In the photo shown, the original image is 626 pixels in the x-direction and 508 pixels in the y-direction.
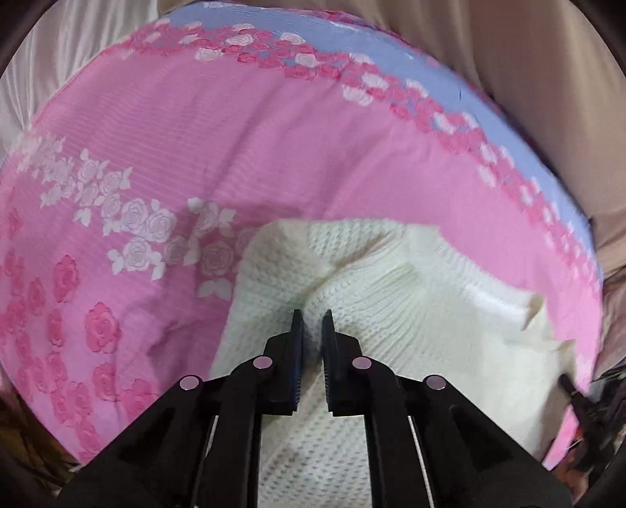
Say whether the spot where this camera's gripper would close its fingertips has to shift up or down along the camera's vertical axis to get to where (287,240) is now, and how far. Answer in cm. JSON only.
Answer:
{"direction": "up", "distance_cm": 4.3}

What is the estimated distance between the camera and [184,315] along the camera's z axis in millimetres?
133

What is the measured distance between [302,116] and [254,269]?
151 mm

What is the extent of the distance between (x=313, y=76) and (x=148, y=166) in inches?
7.84

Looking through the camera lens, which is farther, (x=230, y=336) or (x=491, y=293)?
(x=491, y=293)

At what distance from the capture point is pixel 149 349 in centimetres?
12.1

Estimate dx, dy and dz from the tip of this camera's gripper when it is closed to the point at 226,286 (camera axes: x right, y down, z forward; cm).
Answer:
(-5.4, -1.5, 1.4)

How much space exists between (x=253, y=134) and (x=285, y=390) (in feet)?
0.609

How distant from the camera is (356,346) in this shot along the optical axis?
0.298ft

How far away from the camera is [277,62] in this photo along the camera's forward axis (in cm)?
21.7

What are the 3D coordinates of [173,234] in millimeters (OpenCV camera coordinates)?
(-94, -14, 144)

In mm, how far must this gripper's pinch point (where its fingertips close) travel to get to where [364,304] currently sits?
31

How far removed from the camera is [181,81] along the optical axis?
181 millimetres

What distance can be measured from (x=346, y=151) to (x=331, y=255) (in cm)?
10.7

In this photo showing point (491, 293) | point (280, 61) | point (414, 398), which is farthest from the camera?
point (280, 61)

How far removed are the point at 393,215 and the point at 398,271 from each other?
0.055 metres

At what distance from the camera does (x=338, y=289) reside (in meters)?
0.129

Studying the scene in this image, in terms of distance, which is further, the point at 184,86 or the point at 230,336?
the point at 184,86

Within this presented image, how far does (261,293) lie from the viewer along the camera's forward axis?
0.129m

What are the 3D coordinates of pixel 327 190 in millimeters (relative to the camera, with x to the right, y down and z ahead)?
(11, -49, 180)

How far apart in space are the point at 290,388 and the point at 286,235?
89mm

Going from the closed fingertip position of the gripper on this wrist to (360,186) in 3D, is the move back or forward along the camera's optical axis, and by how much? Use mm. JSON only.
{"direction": "forward", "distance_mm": 57}

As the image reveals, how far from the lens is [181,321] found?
0.433 feet

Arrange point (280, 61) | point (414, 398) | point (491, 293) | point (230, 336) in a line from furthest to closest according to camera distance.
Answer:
point (280, 61) > point (491, 293) > point (230, 336) > point (414, 398)

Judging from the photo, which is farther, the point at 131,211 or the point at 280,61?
the point at 280,61

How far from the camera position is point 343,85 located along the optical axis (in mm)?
226

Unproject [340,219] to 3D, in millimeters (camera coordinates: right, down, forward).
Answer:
(20, -26, 175)
